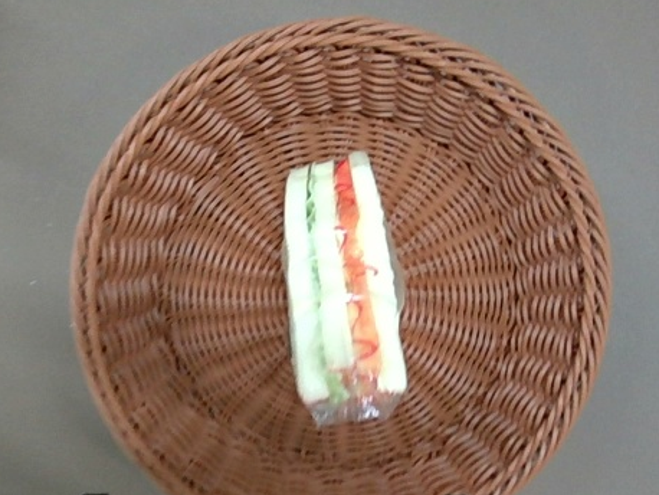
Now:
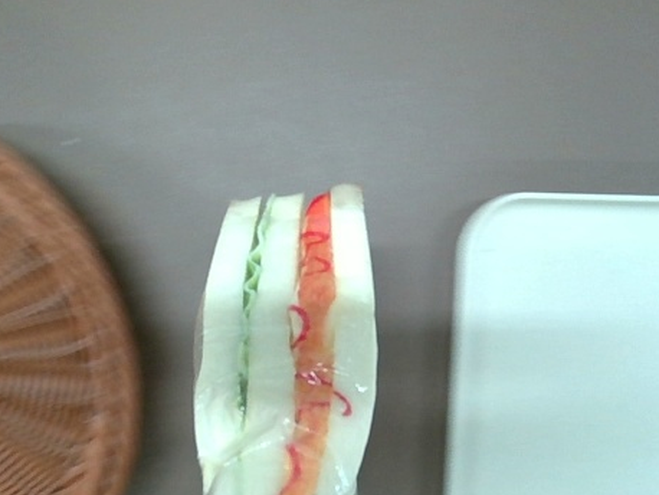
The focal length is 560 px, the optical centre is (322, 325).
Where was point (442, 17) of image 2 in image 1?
out of view
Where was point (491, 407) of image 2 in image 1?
out of view
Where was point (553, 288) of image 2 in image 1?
out of view
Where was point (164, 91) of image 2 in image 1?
out of view
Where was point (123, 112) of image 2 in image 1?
[621, 170]
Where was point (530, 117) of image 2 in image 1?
out of view
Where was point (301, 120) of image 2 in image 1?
out of view
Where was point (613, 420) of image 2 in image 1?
out of view
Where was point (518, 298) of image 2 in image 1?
out of view
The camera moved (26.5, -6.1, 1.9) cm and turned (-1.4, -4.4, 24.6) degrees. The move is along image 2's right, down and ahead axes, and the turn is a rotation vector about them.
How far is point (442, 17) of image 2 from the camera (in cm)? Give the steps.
Same point in image 1: out of view, so can't triangulate
Depth ≈ 30.1 cm
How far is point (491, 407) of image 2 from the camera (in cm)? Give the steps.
Same point in image 1: out of view, so can't triangulate
Depth ≈ 32.9 cm
